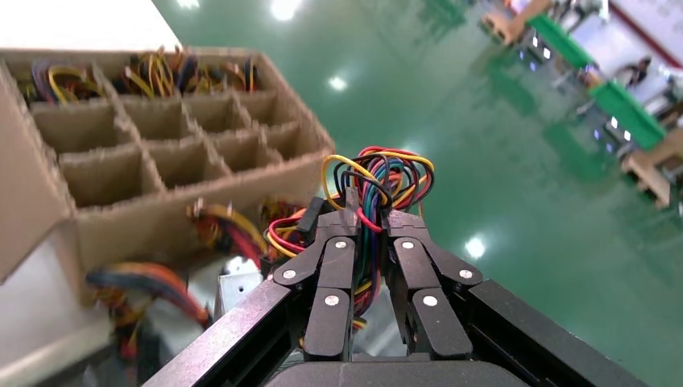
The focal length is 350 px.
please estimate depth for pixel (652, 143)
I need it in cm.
Around 386.9 centimetres.

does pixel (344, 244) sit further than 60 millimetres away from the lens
Yes

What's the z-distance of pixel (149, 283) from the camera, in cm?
The camera is 36.7 centimetres from pixel (149, 283).

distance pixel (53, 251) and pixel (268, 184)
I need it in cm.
roughly 36.7 centimetres

